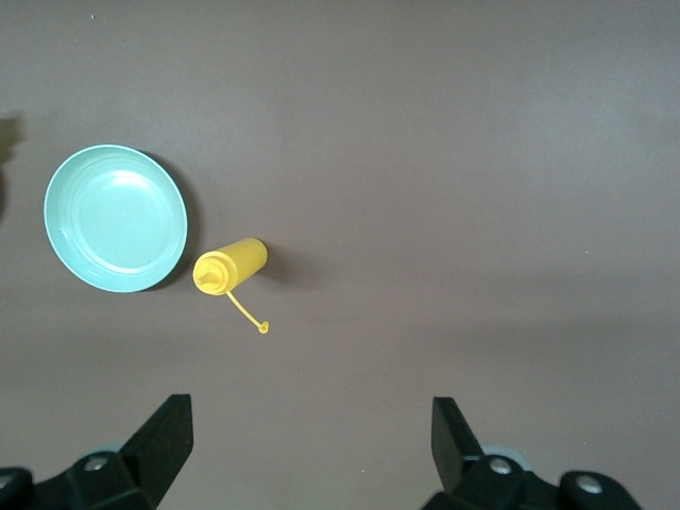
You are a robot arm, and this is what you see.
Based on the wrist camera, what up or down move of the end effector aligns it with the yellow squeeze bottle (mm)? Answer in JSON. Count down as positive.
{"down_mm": -15}
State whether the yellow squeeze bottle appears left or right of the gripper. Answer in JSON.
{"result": "left"}
